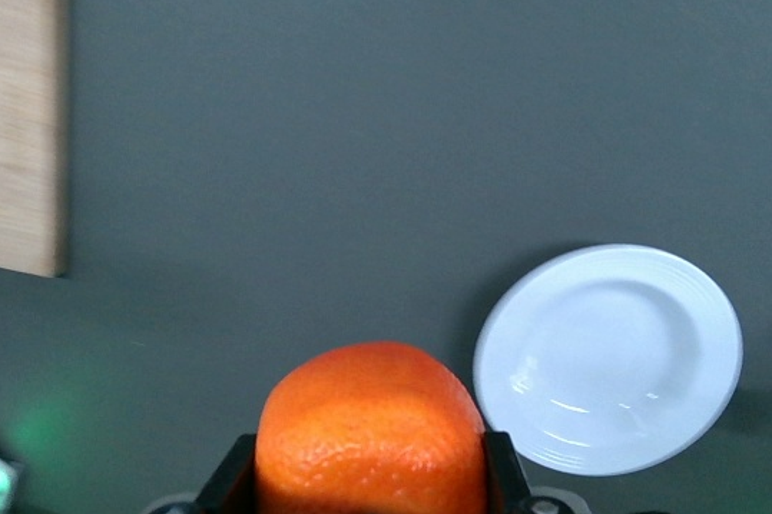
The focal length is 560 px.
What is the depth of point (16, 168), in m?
0.437
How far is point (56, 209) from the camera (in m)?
0.452
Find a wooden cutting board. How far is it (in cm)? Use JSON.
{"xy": [7, 5], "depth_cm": 39.7}
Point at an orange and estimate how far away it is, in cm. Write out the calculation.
Position in the image: (370, 451)
Edge pixels: (257, 476), (484, 476)
Span in pixels = 484 − 257 = 227 px
Actual span ≈ 5.6 cm
Distance = focal length × actual span ÷ span in pixels = 560 × 5.6 ÷ 227 = 13.8 cm
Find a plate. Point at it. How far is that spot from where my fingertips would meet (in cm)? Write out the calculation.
Where the fingertips would meet: pixel (376, 482), depth ≈ 16.4 cm
Plate: pixel (609, 352), depth ≈ 49.0 cm
Forward = object depth − fingertip depth = 49.0 − 16.4 = 32.6 cm
Right of the fingertips ≈ 18.6 cm
Down from the fingertips ≈ 0.9 cm
Total distance = √(forward² + right² + down²) = √(32.6² + 18.6² + 0.9²) = 37.5 cm
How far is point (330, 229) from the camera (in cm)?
46.2
